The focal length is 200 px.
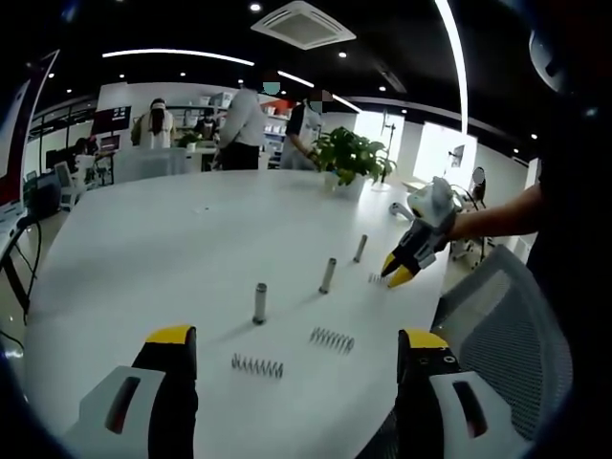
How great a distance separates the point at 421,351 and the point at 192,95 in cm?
541.1

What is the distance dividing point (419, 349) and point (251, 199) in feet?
2.182

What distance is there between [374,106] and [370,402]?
6.142 m

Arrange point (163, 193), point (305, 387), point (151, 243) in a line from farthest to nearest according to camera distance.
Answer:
point (163, 193) > point (151, 243) > point (305, 387)

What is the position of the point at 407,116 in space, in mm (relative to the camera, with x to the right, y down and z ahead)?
(2712, -3137, 4027)

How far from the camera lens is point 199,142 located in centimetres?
273.5

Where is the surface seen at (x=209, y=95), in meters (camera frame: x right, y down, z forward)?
(-2.236, -3.435, 3.612)

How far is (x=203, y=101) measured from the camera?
3.600m

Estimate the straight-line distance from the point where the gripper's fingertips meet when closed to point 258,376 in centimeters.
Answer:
10.5

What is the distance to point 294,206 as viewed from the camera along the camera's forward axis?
26.48 inches

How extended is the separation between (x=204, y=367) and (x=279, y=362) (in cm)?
8.1

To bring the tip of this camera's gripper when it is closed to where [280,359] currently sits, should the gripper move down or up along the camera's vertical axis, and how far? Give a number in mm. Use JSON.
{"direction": "down", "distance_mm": 72}

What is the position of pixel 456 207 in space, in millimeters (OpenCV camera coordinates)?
(254, -49, 261)

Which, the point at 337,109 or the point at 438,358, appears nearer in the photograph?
the point at 438,358

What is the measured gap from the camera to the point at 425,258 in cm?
29.1

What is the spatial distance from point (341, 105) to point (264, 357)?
20.915 ft

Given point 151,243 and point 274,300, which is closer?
point 274,300

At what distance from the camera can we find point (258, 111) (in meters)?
1.202

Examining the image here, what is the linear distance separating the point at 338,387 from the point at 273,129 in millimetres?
5304

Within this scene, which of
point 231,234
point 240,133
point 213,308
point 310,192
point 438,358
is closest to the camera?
point 438,358

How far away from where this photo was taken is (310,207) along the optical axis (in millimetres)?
685

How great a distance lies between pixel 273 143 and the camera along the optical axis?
14.367 feet

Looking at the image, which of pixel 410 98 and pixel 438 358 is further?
pixel 410 98

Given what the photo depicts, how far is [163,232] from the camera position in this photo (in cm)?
37.2

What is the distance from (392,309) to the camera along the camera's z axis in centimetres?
28.7

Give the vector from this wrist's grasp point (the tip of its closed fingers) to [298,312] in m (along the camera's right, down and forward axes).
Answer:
(-0.009, 0.042, 0.144)

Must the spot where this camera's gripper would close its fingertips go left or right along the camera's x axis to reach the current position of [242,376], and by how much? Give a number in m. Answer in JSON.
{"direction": "left", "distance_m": 0.063}
